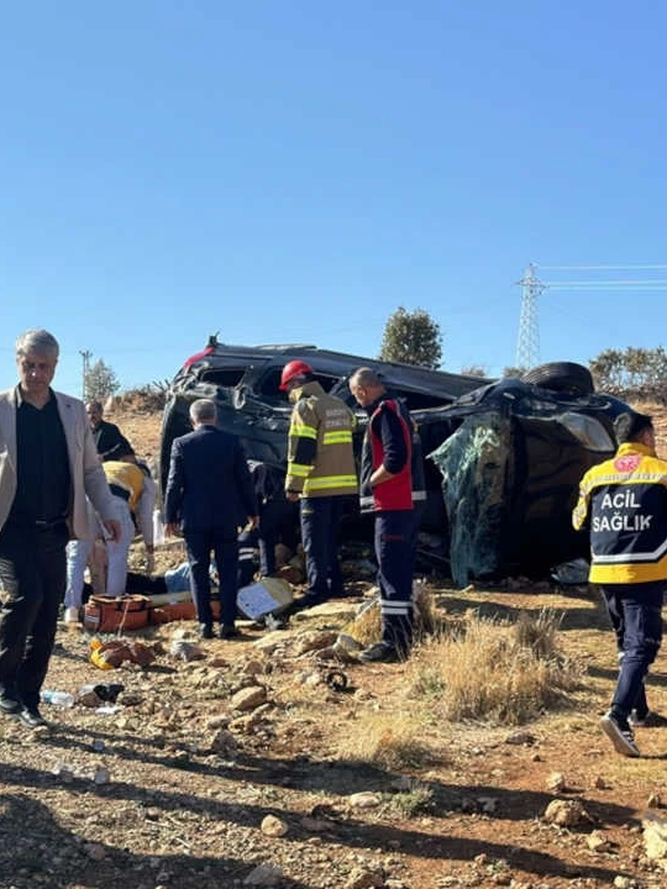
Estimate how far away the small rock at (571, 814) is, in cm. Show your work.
Opposite edges: (541, 816), (594, 822)
Physical span ≈ 20.0 cm
Span in the image = √((594 - 541)² + (822 - 816)²) = 53 px
Focal length ≈ 1110 px
Distance = focal length · physical span / span in the image = 1110 · 20.0 / 53 = 418.9 cm
